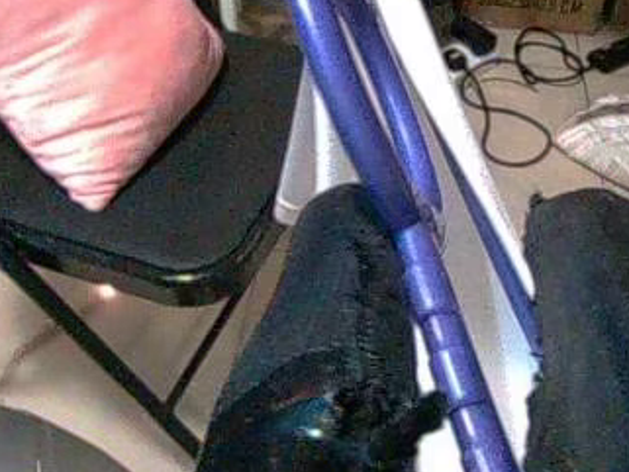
Q1. Distance of the spot at (48, 375) from the lens? In inches, please. Digits only.
A1. 44.0

Q2. Report the depth value at the spot at (44, 153). In inches, please. Digits only.
A2. 31.2

Q3. Let me know the depth of the black chair at (126, 200). In inches, please. Digits only.
A3. 31.9

Q4. distance camera the spot at (171, 224)
In inches, please. Digits only.
A4. 31.1

